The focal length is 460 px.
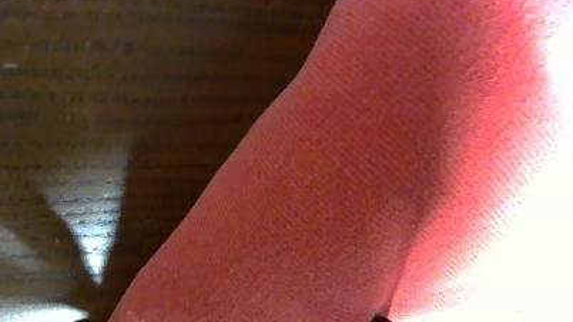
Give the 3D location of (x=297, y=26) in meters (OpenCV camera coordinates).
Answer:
(0.002, -0.029, 0.103)

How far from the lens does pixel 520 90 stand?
0.102m

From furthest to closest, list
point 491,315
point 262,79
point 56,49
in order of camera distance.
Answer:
point 491,315, point 262,79, point 56,49

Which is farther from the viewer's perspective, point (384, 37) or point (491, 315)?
point (491, 315)

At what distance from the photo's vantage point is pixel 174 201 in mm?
102

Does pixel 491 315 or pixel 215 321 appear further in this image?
pixel 491 315

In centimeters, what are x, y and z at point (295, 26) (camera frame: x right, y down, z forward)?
(0.2, -2.9, 10.2)

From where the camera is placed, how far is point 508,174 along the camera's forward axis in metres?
0.105

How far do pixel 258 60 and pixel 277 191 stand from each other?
30 millimetres

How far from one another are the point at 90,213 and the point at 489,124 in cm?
8.5

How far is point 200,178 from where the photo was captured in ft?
0.337

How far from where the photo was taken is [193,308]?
0.289ft

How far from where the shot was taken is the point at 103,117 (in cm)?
9.0

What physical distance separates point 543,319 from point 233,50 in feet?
0.364

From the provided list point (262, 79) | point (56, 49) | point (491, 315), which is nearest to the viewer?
point (56, 49)

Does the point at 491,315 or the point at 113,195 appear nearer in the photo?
the point at 113,195

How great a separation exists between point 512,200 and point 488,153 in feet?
0.045

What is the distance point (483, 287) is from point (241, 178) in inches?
2.64

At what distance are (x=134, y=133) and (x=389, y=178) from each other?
0.053 m

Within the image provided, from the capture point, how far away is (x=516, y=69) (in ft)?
0.331

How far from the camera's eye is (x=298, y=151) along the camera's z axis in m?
0.090

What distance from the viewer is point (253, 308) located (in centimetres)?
9.1

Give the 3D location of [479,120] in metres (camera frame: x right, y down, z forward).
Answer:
(0.039, -0.008, 0.100)
